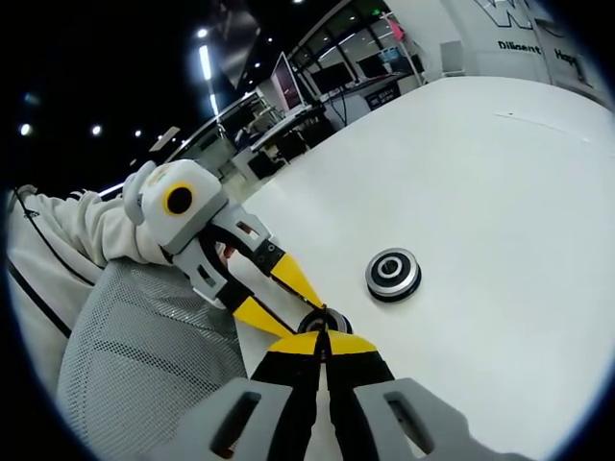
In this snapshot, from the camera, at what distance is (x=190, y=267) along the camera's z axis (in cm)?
15.2

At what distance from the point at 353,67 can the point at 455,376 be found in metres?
4.332

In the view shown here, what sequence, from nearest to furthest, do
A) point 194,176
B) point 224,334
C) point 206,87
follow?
point 194,176, point 224,334, point 206,87

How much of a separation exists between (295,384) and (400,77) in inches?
99.93

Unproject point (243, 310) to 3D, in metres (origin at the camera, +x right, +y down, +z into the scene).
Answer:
(-0.053, 0.054, 0.134)

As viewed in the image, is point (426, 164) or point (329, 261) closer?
point (329, 261)

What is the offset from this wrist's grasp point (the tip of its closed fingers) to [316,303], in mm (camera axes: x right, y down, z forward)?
(-4, -13, 17)

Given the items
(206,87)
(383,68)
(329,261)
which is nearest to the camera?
(329,261)

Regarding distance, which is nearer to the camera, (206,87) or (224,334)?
(224,334)

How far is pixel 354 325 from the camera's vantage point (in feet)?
0.484

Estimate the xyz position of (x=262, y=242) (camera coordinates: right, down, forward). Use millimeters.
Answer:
(-43, 5, 159)

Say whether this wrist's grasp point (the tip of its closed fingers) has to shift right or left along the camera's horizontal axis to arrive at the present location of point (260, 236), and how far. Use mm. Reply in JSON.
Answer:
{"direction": "left", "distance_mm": 49}

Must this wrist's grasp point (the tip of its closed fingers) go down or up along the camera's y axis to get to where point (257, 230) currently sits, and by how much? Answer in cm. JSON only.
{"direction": "up", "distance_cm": 6.6}

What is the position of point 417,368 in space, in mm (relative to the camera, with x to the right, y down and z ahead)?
(65, 85, 98)

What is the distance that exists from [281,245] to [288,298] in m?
0.099

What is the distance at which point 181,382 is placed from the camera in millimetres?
151

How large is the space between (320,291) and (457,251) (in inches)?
5.14

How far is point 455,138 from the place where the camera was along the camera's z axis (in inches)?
9.65

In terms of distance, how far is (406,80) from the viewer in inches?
63.82

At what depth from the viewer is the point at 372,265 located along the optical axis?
157 mm

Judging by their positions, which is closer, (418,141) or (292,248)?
(292,248)

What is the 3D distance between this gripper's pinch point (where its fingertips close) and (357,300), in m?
0.049

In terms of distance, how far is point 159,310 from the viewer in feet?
0.718

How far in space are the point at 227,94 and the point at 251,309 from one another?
522.2 centimetres

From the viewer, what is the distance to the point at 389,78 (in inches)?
62.57

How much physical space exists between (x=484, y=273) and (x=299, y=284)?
0.142 m

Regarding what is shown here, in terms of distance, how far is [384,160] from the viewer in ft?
1.001
